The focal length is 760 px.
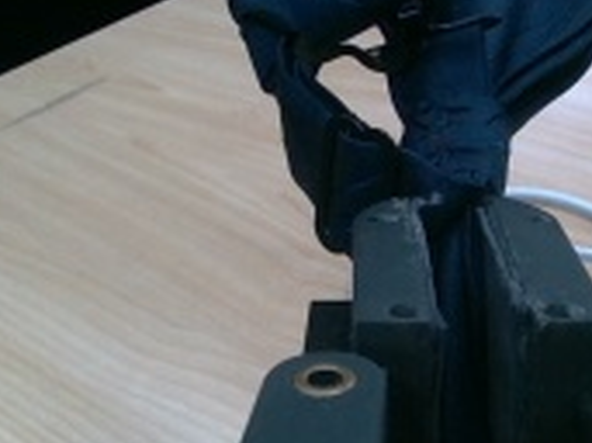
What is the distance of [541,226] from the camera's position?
0.09 metres

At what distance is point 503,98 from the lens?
0.13 m

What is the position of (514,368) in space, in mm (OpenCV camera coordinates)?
(23, 15, 76)

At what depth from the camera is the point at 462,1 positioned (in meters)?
0.14

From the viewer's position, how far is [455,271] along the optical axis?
0.324 ft

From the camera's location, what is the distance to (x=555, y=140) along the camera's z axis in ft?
1.32

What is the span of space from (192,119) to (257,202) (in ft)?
0.35

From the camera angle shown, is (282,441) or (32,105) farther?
(32,105)

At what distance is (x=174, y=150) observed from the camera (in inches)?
17.68

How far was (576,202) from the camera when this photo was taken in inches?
13.78

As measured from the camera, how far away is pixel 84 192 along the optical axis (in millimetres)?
428

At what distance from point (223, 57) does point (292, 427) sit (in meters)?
0.50

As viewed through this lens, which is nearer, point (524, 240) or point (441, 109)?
point (524, 240)

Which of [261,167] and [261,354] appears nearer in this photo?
[261,354]

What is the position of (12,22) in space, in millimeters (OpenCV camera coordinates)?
(-436, -310, 1233)

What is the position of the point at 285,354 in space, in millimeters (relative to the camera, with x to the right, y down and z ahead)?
(-3, 54, 307)

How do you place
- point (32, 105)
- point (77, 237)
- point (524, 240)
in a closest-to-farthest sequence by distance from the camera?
point (524, 240) < point (77, 237) < point (32, 105)

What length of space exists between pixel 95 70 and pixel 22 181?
139 millimetres

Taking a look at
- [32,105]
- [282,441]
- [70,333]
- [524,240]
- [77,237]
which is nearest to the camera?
[282,441]

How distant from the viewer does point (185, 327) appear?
329 mm

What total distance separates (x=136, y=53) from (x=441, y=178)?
19.38 inches

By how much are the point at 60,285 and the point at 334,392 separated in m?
0.32

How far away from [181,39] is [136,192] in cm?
20.3
